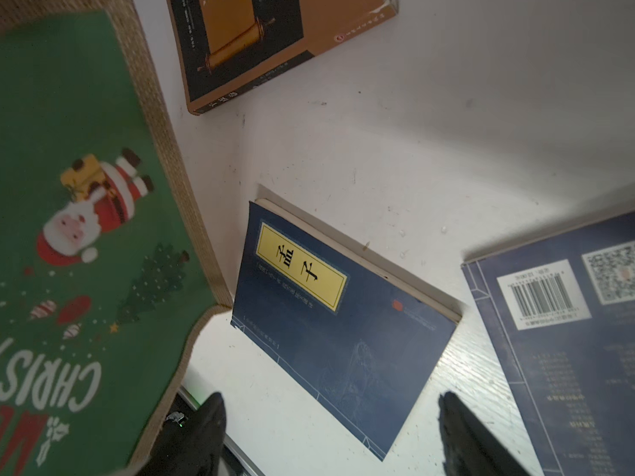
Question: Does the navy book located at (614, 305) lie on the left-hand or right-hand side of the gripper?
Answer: Right

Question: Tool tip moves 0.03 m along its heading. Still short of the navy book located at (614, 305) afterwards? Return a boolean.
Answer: True

